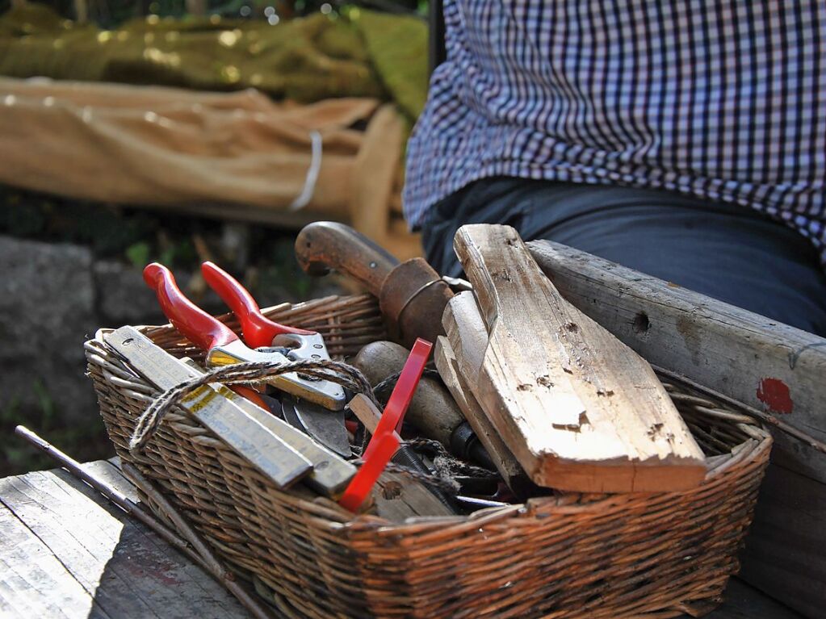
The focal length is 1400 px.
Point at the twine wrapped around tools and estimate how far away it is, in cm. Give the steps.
Position in the image: (245, 376)
Edges: (139, 419), (357, 369)
Size in pixels = sqrt((357 - 139)^2 + (419 - 369)^2) = 224 px
Physical size: about 16.5 cm
Depth = focal length * physical size / size in pixels = 1400 * 16.5 / 224 = 103.1 cm
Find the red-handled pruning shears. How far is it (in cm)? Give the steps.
Position in the image: (251, 328)
Edges: (144, 270), (345, 396)
Size in pixels = sqrt((345 - 144)^2 + (396 - 270)^2) = 237 px
Physical size: about 20.1 cm
Depth = focal length * physical size / size in pixels = 1400 * 20.1 / 237 = 118.7 cm
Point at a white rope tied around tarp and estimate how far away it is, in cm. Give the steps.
Position in the image: (311, 174)
Edges: (299, 210), (320, 134)
Size in pixels = sqrt((320 - 299)^2 + (210 - 134)^2) = 79 px
Physical size: about 12.9 cm
Depth = focal length * physical size / size in pixels = 1400 * 12.9 / 79 = 228.6 cm
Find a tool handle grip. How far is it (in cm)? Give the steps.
Position in the image: (245, 307)
Edges: (202, 264), (274, 336)
Size in pixels = sqrt((274 - 202)^2 + (336 - 264)^2) = 102 px
Physical size: about 9.1 cm
Depth = focal length * physical size / size in pixels = 1400 * 9.1 / 102 = 124.9 cm
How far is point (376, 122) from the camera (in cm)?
231.7
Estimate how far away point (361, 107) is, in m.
2.359
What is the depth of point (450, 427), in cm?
110.0
